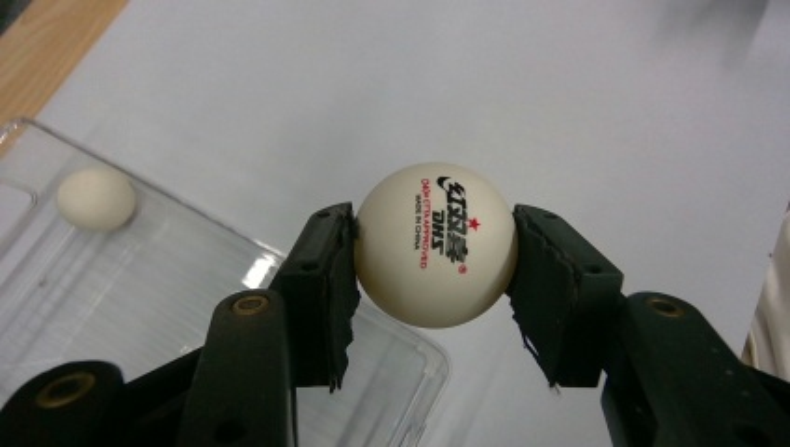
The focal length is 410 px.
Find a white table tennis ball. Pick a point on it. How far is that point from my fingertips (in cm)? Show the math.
Where the fingertips would meet: pixel (429, 250), depth ≈ 11.4 cm
White table tennis ball: pixel (97, 200), depth ≈ 23.9 cm
Ahead = object depth - fingertip depth = 23.9 - 11.4 = 12.5 cm
Right of the fingertips ≈ -18.7 cm
Down from the fingertips ≈ -2.2 cm
Distance = √(ahead² + right² + down²) = √(12.5² + (-18.7)² + (-2.2)²) = 22.6 cm
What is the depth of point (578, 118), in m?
0.287
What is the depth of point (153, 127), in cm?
28.8
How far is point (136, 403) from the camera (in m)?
0.060
